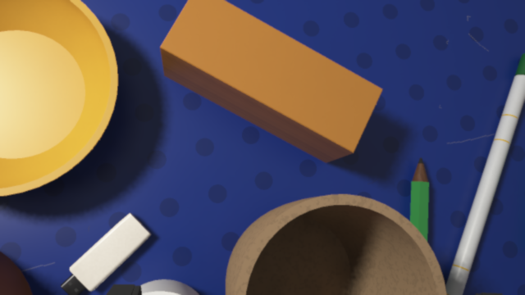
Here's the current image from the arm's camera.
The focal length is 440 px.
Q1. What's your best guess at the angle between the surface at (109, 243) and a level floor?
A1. 0°

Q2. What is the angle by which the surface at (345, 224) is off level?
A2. 85°

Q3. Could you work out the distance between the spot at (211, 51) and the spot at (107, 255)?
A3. 93 millimeters

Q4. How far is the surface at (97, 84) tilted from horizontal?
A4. 47°

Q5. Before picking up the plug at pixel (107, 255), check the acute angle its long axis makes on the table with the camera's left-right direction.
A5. 45°

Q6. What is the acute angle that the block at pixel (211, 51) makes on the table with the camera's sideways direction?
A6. 27°

